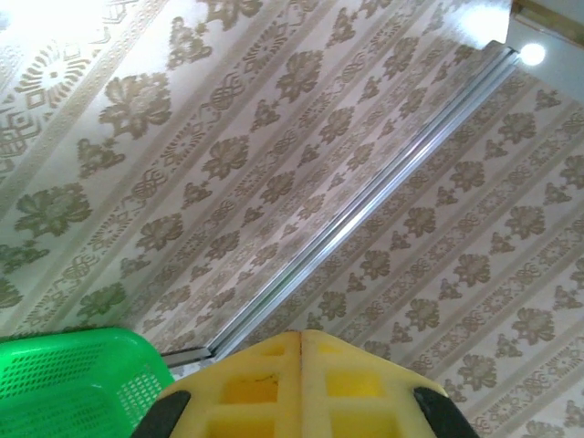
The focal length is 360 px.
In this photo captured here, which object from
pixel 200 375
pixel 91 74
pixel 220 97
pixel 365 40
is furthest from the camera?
pixel 365 40

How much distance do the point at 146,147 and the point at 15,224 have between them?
13.9cm

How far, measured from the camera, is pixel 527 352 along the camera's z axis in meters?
0.647

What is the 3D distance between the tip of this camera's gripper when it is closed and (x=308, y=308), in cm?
76.1

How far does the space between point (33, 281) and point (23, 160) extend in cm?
16.6

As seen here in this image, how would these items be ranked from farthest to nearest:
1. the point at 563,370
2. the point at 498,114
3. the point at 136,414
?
the point at 498,114 → the point at 563,370 → the point at 136,414

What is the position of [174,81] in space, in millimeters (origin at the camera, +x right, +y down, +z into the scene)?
(-113, -129, 330)

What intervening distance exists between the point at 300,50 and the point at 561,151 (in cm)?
58.6

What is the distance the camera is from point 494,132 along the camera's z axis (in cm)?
73.7

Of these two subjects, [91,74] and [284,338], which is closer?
[284,338]

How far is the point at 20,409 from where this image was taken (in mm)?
460

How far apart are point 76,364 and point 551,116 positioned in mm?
948

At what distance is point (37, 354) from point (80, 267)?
0.135m

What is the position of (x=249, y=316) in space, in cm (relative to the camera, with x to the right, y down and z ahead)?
(-11.1, 23.4, 86.2)

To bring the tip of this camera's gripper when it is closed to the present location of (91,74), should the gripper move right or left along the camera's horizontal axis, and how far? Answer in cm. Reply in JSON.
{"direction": "left", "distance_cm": 16.4}

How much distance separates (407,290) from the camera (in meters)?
0.753

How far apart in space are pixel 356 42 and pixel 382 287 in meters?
0.509

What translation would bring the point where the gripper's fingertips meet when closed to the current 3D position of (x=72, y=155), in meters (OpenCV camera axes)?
(-0.203, -0.092, 0.225)

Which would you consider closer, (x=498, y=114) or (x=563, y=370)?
(x=563, y=370)

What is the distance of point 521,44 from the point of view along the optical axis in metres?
2.189

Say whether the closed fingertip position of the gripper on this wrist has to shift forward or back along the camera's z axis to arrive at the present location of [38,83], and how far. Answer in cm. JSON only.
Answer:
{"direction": "forward", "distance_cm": 16.9}

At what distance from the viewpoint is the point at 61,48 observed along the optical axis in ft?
0.840

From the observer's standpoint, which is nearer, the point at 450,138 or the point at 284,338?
the point at 284,338

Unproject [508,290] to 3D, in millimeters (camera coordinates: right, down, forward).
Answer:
(411, 137, 678)

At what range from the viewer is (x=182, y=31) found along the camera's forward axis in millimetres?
302

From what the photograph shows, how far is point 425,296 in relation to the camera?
0.736 meters

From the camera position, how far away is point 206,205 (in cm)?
49.2
